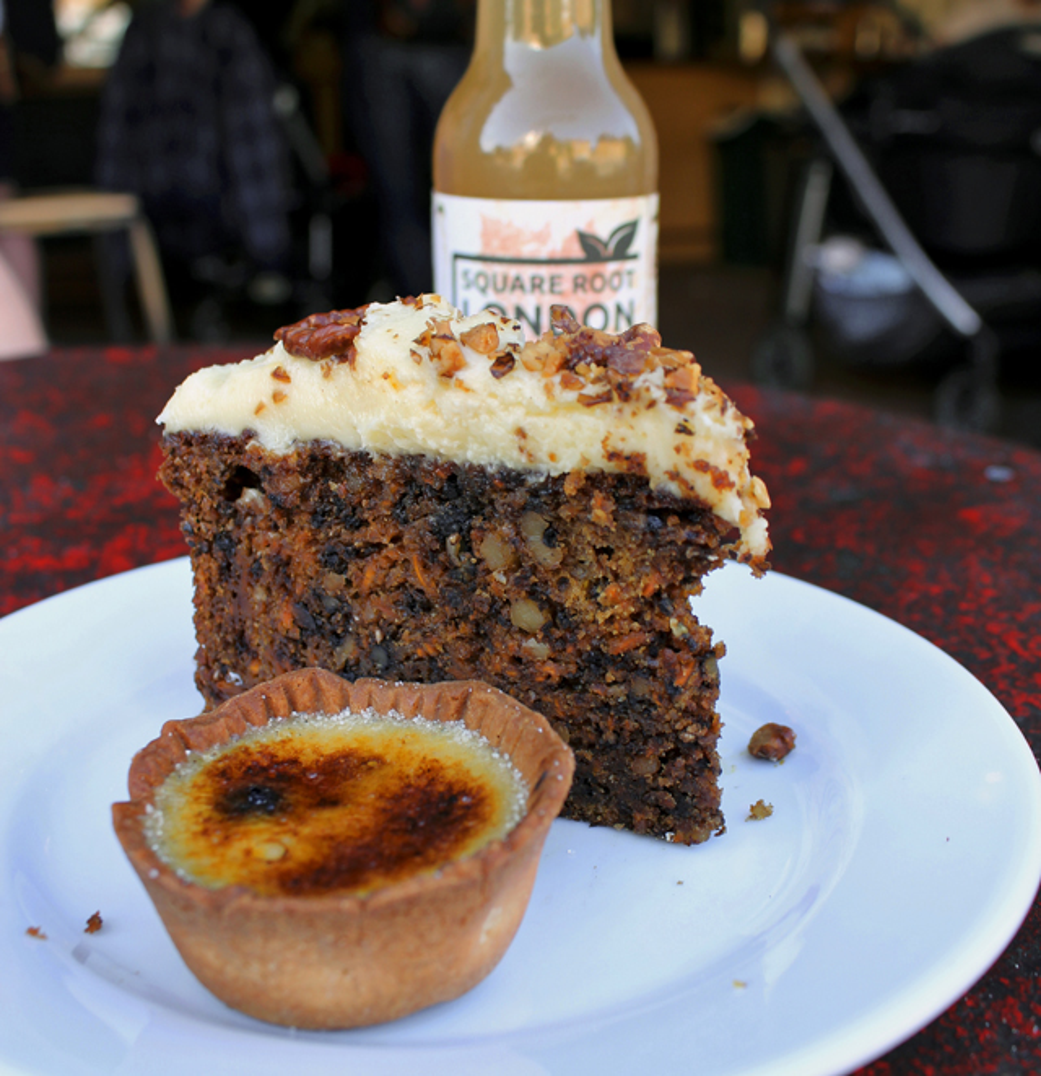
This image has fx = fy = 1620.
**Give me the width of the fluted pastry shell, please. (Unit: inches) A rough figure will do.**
around 3 in

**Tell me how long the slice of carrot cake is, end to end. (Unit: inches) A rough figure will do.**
around 5 in

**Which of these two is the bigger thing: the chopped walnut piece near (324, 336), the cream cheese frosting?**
the cream cheese frosting

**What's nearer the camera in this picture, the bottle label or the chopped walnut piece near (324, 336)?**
the chopped walnut piece

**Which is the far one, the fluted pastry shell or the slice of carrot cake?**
the slice of carrot cake

